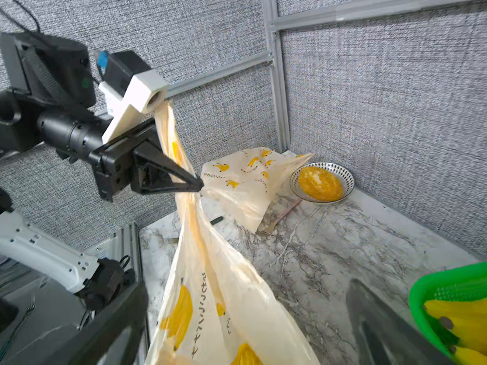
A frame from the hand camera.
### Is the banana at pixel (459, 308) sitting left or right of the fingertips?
Right.

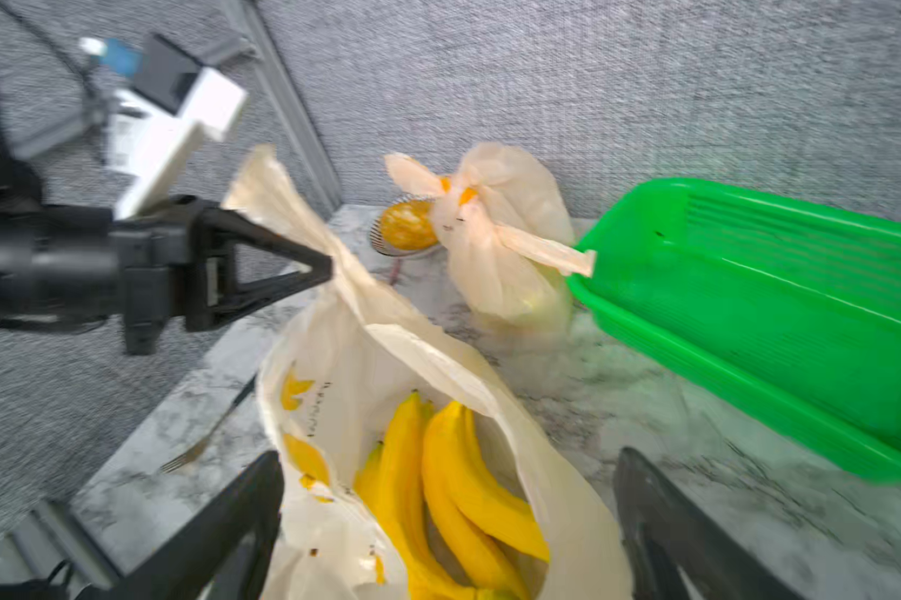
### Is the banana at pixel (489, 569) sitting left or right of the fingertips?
Right.

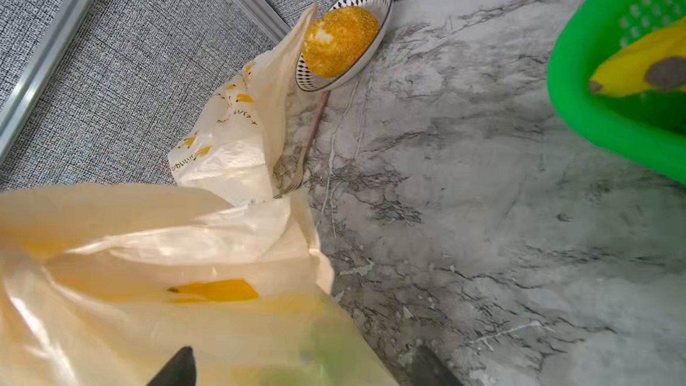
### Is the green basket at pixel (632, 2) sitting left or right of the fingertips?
Right.

